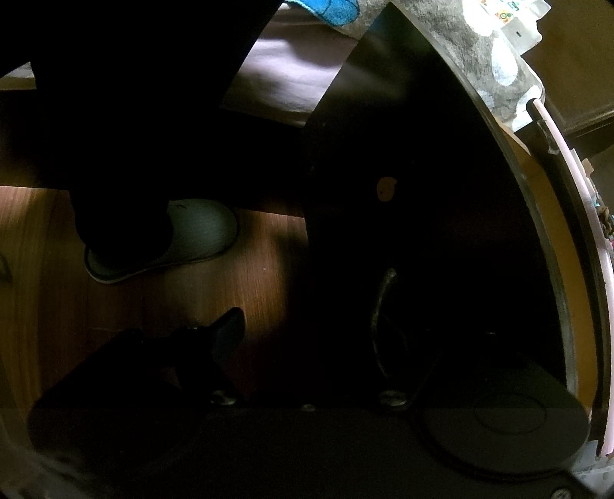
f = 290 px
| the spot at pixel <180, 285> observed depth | 16 inches. |
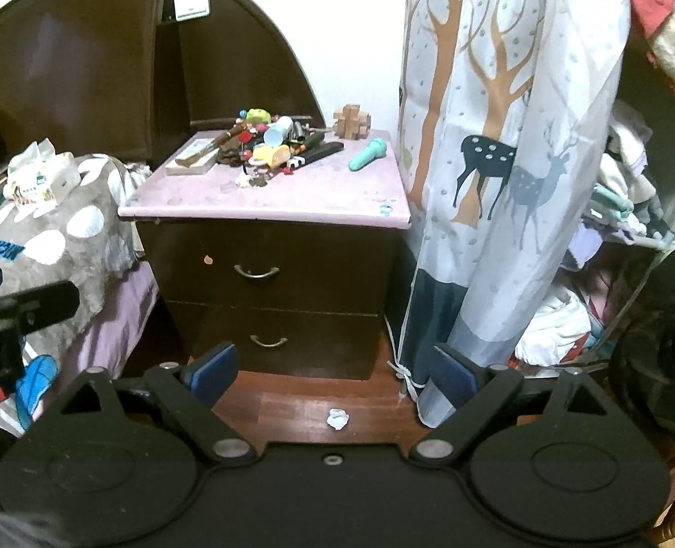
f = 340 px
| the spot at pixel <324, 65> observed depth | 26 inches. |
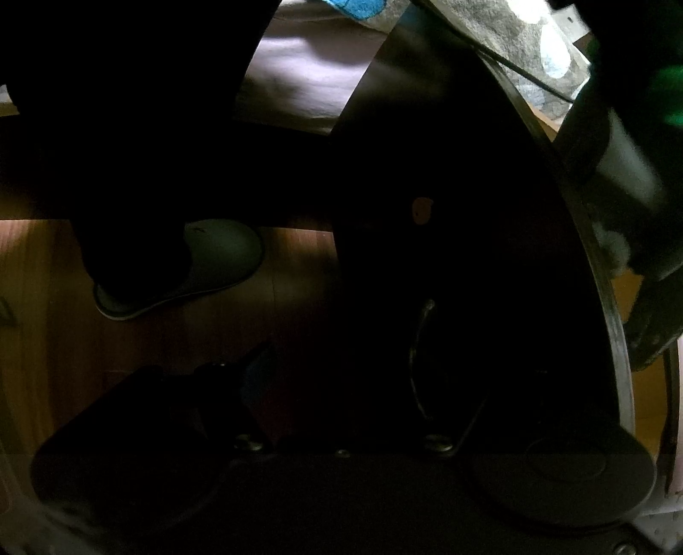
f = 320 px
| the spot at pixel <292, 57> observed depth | 9 inches. |
